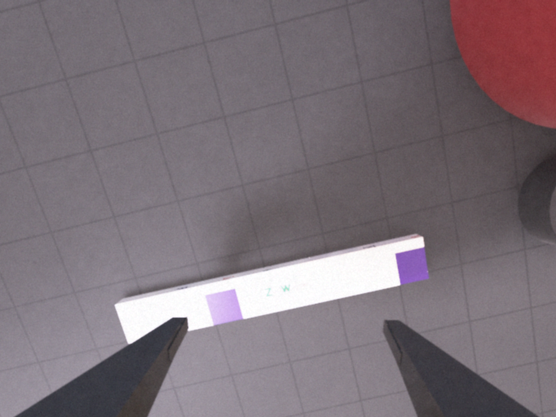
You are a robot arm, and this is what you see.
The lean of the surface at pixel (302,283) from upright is 90°.
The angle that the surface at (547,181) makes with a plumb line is 0°.
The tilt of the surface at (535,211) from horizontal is 90°.
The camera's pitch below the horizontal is 82°.
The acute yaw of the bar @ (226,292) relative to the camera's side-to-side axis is 13°.
